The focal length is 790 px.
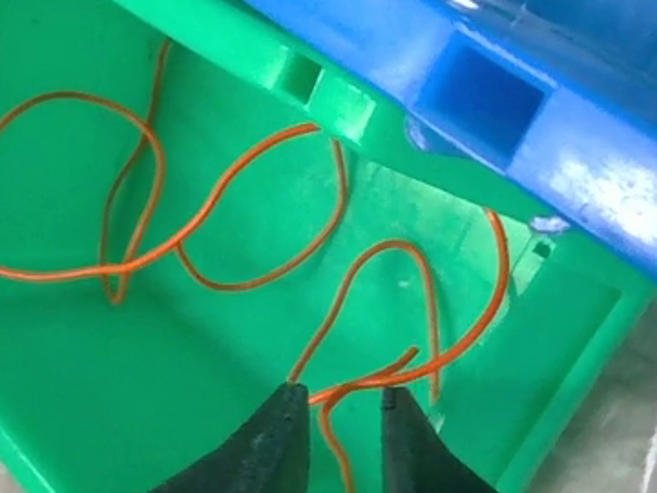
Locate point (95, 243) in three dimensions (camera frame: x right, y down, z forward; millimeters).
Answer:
(-77, 0, 270)

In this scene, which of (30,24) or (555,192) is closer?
(555,192)

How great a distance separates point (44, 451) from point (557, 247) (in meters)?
0.125

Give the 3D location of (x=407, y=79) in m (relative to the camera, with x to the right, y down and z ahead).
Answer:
(0.008, -0.017, 0.082)

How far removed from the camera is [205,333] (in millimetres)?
252

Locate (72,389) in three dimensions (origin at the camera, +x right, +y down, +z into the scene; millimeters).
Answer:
(-67, 38, 209)

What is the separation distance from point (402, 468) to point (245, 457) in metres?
0.021

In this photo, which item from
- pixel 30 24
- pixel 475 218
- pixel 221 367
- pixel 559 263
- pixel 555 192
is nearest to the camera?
pixel 555 192

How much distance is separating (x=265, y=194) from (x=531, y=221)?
4.52 inches

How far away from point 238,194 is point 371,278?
0.053 metres

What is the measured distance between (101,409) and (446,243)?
0.099 m

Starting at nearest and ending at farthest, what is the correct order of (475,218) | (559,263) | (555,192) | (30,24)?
(555,192) → (559,263) → (475,218) → (30,24)

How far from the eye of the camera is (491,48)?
76 mm

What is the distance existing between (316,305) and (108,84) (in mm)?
92

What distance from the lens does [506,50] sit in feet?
0.248

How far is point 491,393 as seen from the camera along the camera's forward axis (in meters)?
0.152

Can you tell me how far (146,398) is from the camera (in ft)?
0.714

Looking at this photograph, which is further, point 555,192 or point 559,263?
point 559,263

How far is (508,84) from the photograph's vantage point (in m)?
0.076

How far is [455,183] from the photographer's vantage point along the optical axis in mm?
129

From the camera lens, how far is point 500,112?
0.250 feet

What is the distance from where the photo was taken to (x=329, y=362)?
224 millimetres
